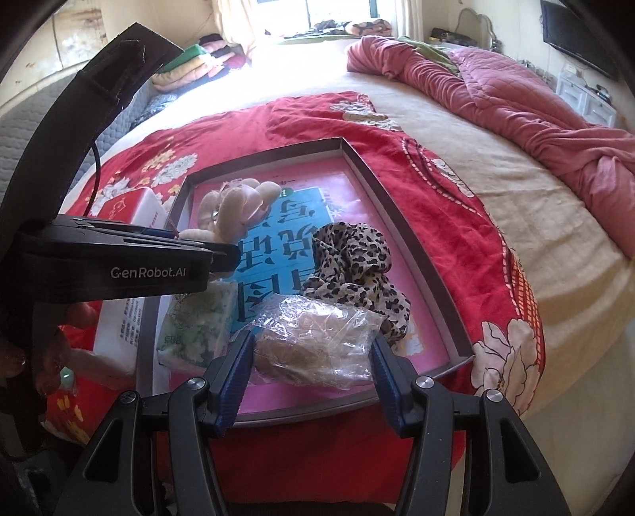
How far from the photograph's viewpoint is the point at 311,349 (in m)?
0.103

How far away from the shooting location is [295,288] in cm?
19.8

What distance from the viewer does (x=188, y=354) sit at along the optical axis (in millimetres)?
147

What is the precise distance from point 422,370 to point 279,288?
0.127 metres

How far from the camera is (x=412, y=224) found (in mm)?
225

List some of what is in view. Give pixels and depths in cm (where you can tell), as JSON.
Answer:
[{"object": "bunny", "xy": [234, 210], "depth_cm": 16.1}, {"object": "leopard-print cloth", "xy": [353, 266], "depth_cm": 16.7}, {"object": "pink quilt", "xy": [516, 91]}, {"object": "green-patterned packet", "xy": [199, 326], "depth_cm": 15.6}]

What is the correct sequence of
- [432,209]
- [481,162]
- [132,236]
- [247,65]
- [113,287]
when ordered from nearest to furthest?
[113,287] < [132,236] < [432,209] < [481,162] < [247,65]

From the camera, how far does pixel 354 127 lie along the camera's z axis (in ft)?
1.108

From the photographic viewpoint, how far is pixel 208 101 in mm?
765

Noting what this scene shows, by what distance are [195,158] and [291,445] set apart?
1.589 feet

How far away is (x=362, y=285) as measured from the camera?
0.539 ft

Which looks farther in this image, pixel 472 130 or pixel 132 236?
pixel 472 130

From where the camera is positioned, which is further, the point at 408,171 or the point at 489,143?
the point at 489,143

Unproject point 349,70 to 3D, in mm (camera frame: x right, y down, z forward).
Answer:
(165, -912, 821)

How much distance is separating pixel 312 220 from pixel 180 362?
176 millimetres

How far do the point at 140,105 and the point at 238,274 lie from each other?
1723 millimetres

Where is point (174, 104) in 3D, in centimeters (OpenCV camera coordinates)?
(-78.5, -94.6, 98.3)

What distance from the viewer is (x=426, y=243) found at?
0.681ft
